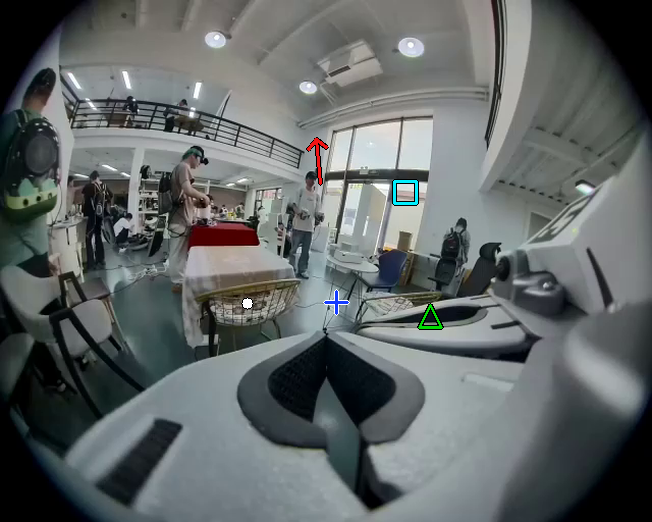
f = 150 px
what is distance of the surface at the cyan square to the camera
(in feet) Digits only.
12.0
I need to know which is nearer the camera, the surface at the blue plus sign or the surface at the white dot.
surface at the white dot
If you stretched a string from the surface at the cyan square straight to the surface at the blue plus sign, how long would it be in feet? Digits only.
11.5
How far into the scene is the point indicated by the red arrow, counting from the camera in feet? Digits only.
16.4
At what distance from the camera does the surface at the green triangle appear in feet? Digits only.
0.4
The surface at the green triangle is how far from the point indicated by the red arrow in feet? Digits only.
22.1
